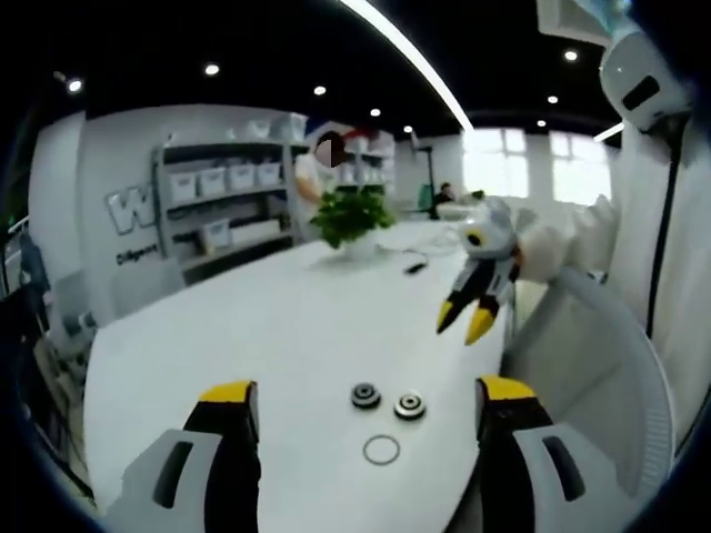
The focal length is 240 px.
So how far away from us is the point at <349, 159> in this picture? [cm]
Looks like 362.4 centimetres.
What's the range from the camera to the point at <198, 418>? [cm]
The camera is 6.1 centimetres from the point at <198, 418>.
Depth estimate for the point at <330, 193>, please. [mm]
Somewhere near 947 millimetres.
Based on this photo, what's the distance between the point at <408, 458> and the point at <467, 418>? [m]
roughly 0.099 metres
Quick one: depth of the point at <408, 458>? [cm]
It's roughly 21.1 centimetres from the lens.
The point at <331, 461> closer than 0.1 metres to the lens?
no
